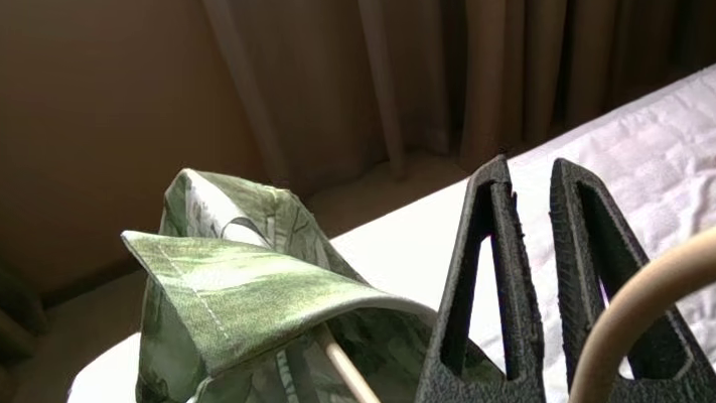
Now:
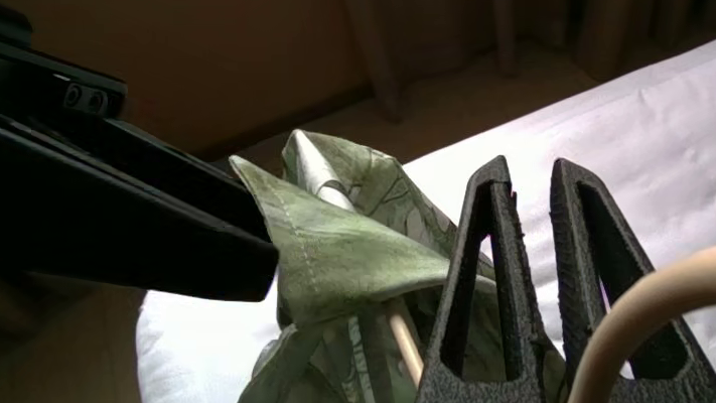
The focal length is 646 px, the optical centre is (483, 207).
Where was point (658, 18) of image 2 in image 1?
[528, 125]
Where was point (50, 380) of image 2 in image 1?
out of view
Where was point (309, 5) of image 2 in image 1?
[218, 127]
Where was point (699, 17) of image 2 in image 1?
[563, 122]
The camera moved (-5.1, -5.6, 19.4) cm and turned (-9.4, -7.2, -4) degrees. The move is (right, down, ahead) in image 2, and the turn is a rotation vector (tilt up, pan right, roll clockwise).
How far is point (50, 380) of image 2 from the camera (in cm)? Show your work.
Same point in image 1: out of view, so can't triangulate
Depth by eye ≈ 130.0 cm
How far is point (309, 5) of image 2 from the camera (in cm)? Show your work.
Same point in image 1: (218, 127)
Lens distortion: small
Corrected for the turn = (218, 127) rotated by (9.4, 7.2, 4) degrees = (311, 6)
Parallax in x = 311 - 309 = 2 px, too small to triangulate
Depth by eye ≈ 156.4 cm
